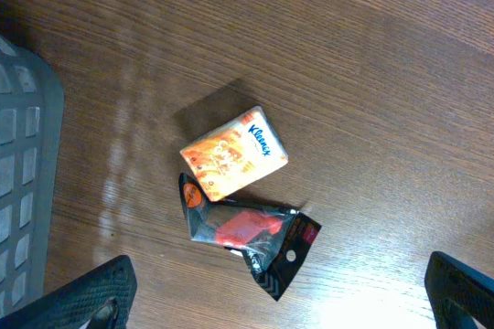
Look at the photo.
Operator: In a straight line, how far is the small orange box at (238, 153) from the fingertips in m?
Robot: 0.156 metres
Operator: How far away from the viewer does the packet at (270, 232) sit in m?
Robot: 0.270 metres
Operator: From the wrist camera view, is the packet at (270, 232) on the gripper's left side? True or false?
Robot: true
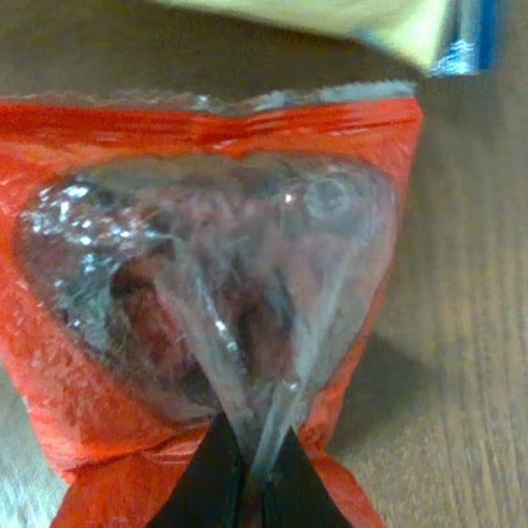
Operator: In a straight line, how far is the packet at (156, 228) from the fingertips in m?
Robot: 0.051 metres
